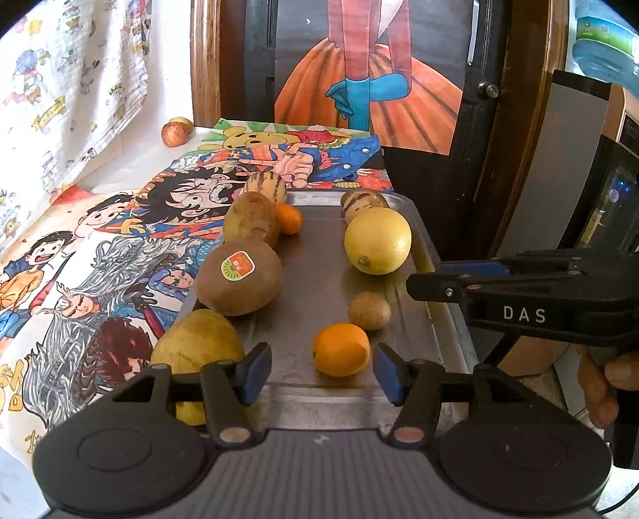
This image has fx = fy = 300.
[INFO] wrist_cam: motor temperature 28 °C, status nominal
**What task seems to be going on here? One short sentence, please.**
Someone seems to be using a gripper to pick up or sort fruit on a metal tray.

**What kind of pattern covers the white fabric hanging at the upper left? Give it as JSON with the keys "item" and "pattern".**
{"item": "white fabric", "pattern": "small colourful printed figures"}

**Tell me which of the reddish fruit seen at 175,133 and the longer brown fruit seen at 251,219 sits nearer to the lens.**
longer brown fruit

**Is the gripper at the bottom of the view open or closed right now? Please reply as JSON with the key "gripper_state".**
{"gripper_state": "open"}

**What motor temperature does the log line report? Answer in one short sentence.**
The log reports a motor temperature of 28 °C.

